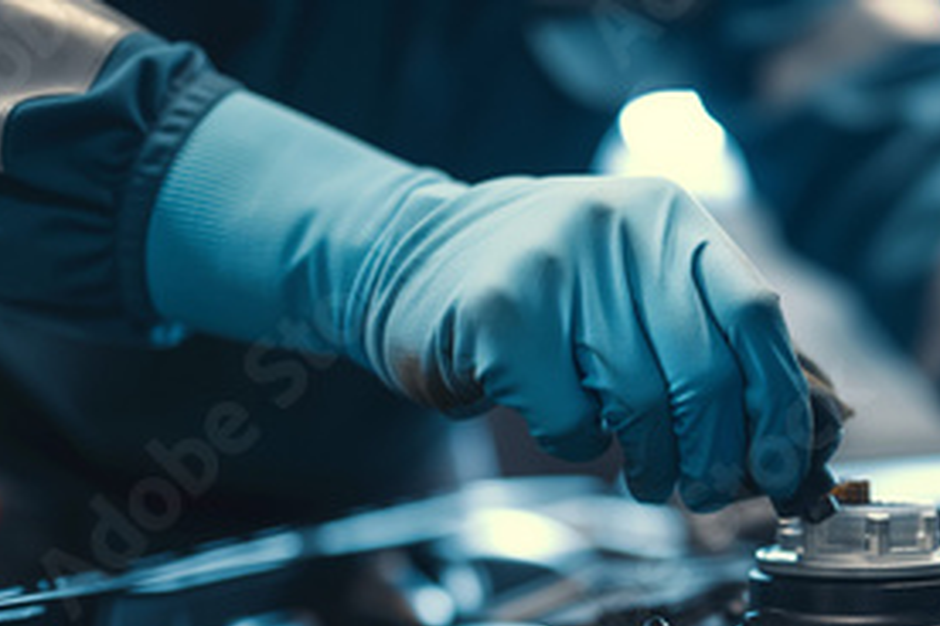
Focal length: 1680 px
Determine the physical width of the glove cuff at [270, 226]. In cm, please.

9.3 centimetres

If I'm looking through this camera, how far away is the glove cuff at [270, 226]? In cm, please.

55.9 centimetres

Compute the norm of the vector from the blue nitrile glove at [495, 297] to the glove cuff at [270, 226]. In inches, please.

4.3 inches

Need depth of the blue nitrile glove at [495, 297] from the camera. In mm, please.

494 millimetres

